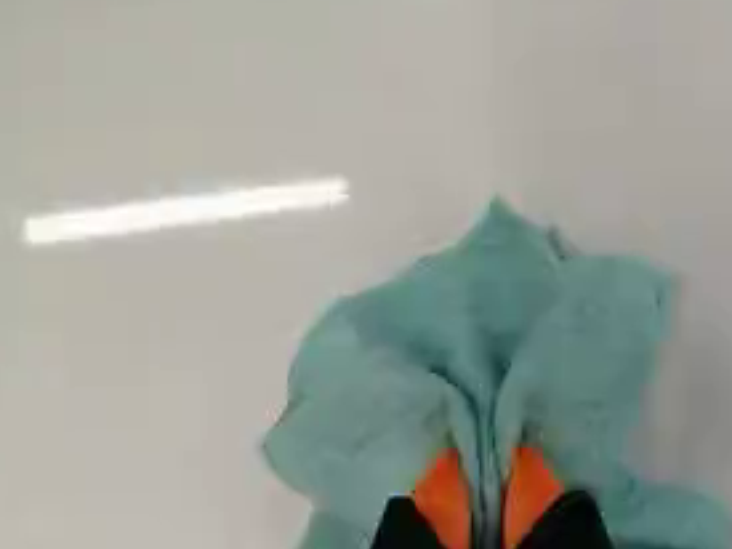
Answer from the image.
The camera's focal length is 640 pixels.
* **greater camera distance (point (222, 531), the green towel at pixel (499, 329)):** point (222, 531)
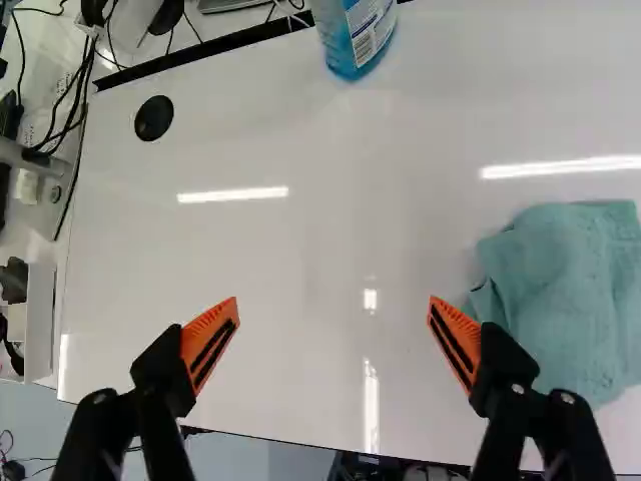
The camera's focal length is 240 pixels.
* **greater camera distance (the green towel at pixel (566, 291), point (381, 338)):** point (381, 338)
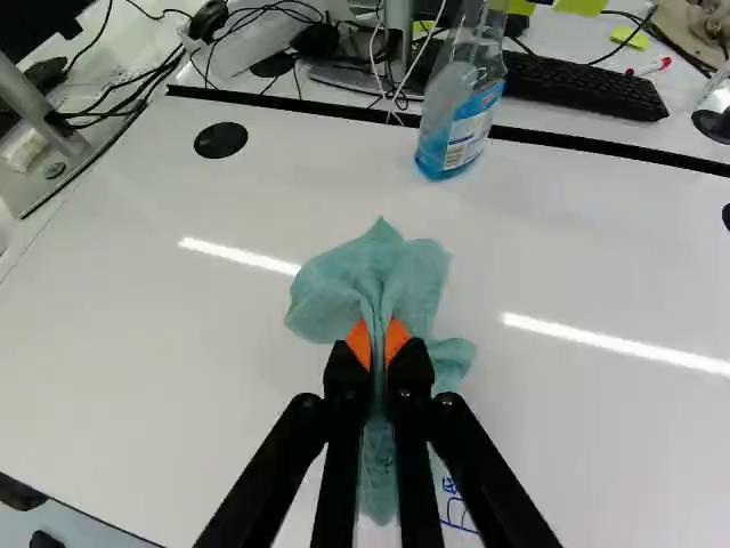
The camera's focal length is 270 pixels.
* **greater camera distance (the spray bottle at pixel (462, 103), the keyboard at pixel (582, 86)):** the keyboard
